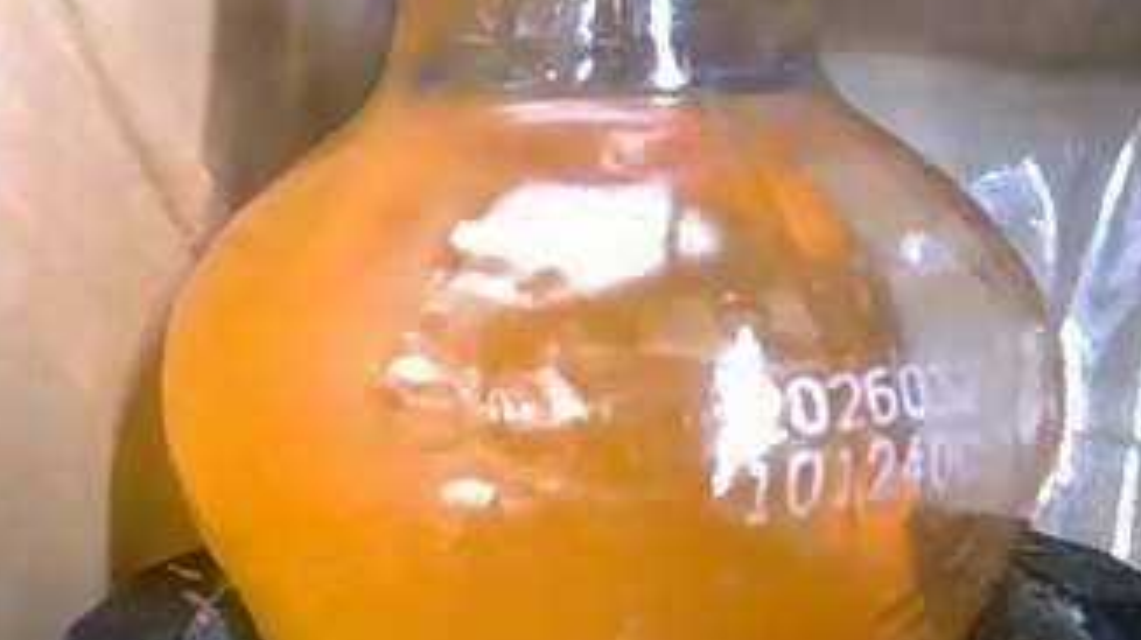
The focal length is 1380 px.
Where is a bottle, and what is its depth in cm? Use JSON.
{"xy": [610, 400], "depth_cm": 8.0}
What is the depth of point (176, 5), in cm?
10.0
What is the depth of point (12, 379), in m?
0.089
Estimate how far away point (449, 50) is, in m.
0.089
